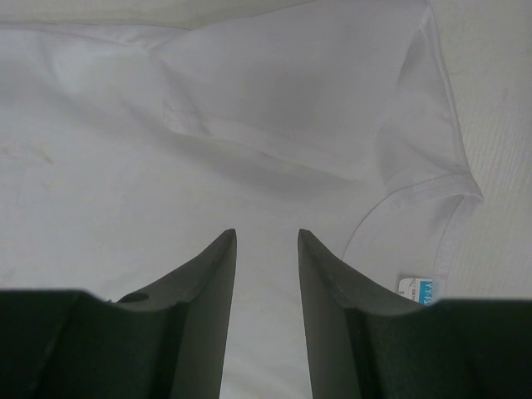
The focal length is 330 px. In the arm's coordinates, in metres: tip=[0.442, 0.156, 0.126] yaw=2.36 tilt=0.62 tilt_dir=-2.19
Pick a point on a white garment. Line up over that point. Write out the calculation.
White garment: at (150, 139)
Where the gripper would land: (281, 189)
Gap right in the image ~ -0.104 m
Gap up in the image ~ 0.038 m
Image right, in the arm's axes = (cos(yaw), sin(yaw)) = (cos(2.36), sin(2.36)) = (-0.710, 0.704)
Image up, in the arm's axes = (-sin(yaw), cos(yaw)) = (-0.704, -0.710)
Move = gap right * image right + gap up * image up = -0.104 * (-0.710, 0.704) + 0.038 * (-0.704, -0.710) = (0.047, -0.100) m
Target = tip + move = (0.442, 0.156) + (0.047, -0.100) = (0.489, 0.056) m
Length of the move = sqrt(0.047**2 + (-0.100)**2) = 0.110 m
Lined up before moving (within 0.02 m)? 0.110 >= 0.02, so no
